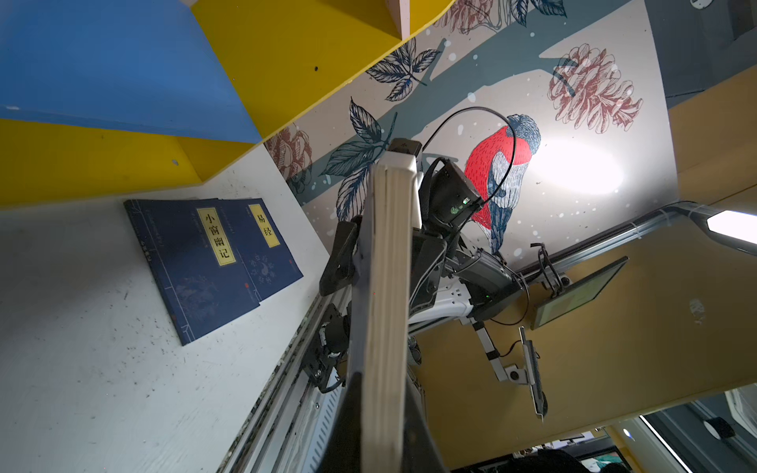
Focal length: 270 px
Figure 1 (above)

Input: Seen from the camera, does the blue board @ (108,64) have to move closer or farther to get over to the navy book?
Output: farther
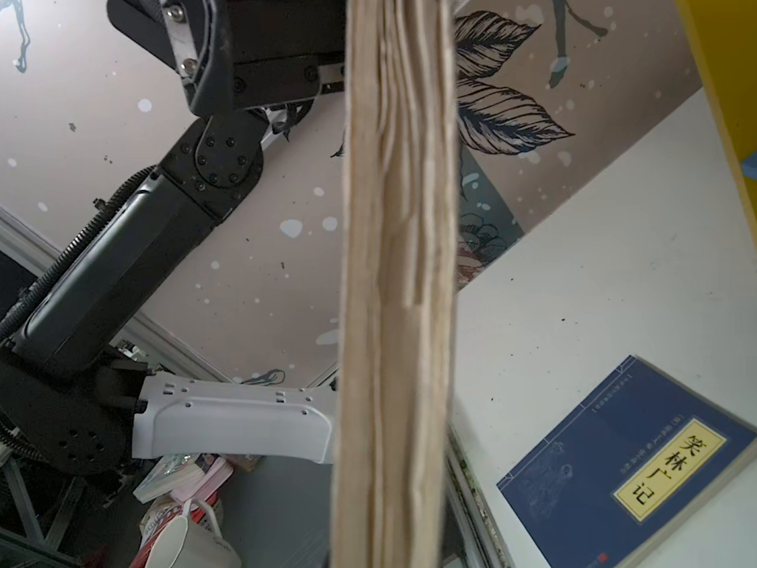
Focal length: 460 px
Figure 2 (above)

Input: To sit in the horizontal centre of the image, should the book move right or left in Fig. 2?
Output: left
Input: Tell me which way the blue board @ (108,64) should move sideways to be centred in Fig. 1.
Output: right
